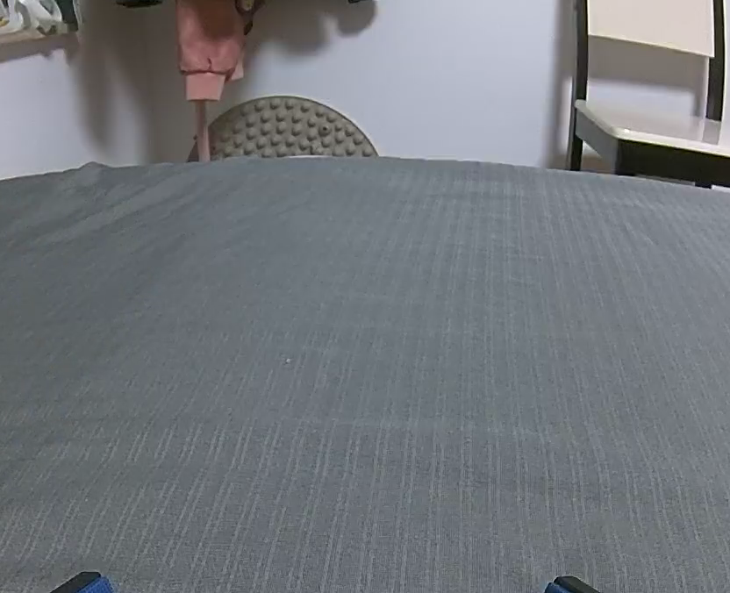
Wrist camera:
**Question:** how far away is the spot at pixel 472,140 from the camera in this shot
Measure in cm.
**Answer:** About 157.5 cm

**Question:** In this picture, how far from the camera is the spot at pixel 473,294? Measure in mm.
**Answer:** About 352 mm

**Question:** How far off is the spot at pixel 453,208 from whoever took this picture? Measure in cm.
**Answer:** About 46.9 cm

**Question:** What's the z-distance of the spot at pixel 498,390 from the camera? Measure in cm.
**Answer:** About 27.1 cm

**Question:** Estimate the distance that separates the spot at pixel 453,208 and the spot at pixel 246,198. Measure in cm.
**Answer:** About 15.0 cm

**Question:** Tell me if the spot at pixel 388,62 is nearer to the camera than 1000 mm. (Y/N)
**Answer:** N

